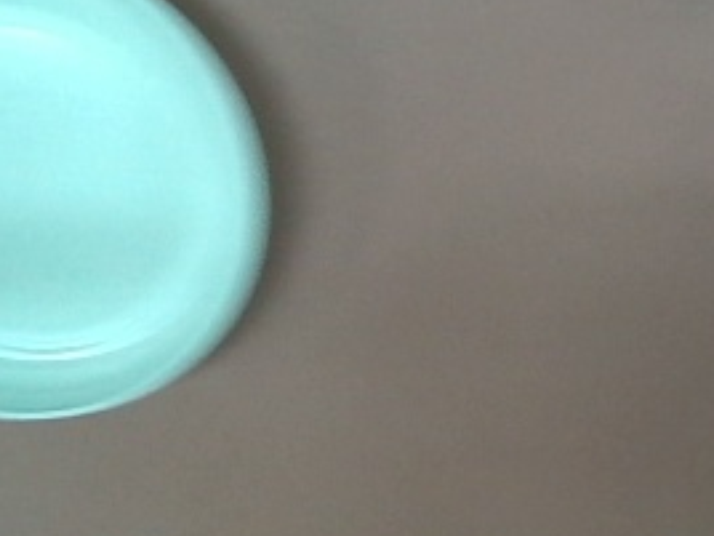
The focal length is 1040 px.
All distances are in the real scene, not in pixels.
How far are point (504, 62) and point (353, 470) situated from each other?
0.203 m

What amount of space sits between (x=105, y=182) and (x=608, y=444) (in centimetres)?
25.3

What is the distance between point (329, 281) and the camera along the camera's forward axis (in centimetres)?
46.4

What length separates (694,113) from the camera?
0.426 meters

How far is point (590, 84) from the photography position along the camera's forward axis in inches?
16.74

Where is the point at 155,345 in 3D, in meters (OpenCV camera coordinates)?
(-0.082, 0.032, 0.461)

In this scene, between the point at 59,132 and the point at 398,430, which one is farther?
the point at 398,430

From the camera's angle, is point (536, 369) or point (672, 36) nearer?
point (672, 36)

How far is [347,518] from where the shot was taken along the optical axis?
50.5 cm

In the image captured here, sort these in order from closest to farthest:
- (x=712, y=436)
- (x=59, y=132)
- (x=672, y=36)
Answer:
(x=672, y=36) → (x=59, y=132) → (x=712, y=436)

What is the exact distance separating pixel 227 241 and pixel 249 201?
0.023 m

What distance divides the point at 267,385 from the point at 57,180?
125 millimetres

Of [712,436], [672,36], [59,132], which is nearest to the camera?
[672,36]

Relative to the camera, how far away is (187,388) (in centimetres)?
48.6

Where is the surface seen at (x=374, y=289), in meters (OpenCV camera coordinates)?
(0.009, 0.009, 0.464)

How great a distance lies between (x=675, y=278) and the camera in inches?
17.83

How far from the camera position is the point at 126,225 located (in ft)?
1.492

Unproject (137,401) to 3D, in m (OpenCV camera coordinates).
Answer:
(-0.095, 0.059, 0.489)

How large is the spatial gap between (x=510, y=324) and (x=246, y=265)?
0.391ft

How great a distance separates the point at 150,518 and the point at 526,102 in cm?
26.2

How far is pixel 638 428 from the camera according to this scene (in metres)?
0.480

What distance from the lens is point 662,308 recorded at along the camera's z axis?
0.458 metres
